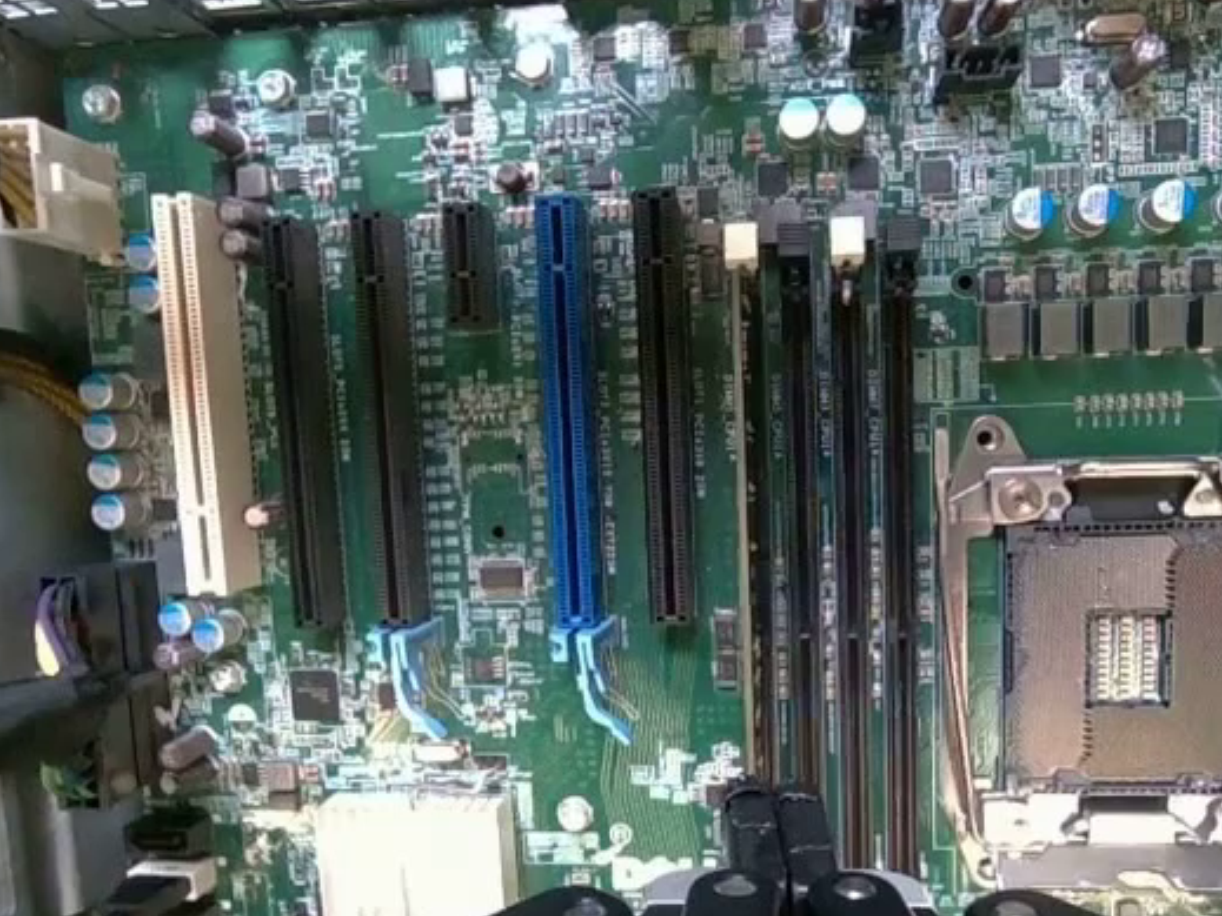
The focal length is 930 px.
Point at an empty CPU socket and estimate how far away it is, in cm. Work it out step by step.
Pixel: (1131, 636)
Opposite edges: (1131, 789), (1135, 523)
Size in pixels = √((1135 - 1131)² + (789 - 523)²) = 266 px
Physical size ≈ 5.7 cm
Distance = focal length · physical size / size in pixels = 930 · 5.7 / 266 = 19.9 cm
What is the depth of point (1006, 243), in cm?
18.9
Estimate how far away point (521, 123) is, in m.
0.20
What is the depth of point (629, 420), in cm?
20.2
